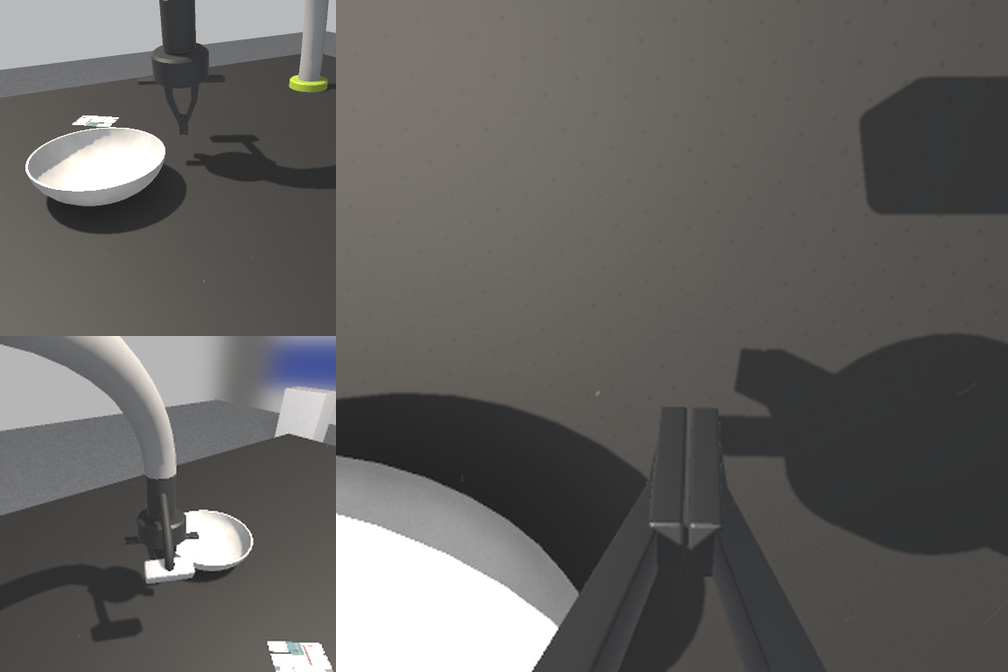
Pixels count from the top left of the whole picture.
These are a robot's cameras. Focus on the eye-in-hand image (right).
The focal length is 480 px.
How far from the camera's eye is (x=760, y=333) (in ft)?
0.49

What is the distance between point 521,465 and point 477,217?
0.09 metres

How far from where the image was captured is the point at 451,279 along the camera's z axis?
14.6 centimetres

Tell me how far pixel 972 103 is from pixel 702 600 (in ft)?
0.66

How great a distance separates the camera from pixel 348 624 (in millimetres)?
214

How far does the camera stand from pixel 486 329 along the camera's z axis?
0.15 meters

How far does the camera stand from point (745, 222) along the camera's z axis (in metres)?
0.14

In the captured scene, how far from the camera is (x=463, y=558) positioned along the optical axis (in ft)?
0.40

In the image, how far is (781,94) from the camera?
4.75 inches

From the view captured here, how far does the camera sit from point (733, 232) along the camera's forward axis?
0.14 meters

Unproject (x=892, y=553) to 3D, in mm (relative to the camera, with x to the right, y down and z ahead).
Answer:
(89, 87, 191)

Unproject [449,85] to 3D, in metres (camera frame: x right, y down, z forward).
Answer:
(-0.055, -0.063, 0.123)

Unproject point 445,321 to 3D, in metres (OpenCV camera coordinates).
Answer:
(-0.070, -0.004, 0.152)

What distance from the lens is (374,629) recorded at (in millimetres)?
215
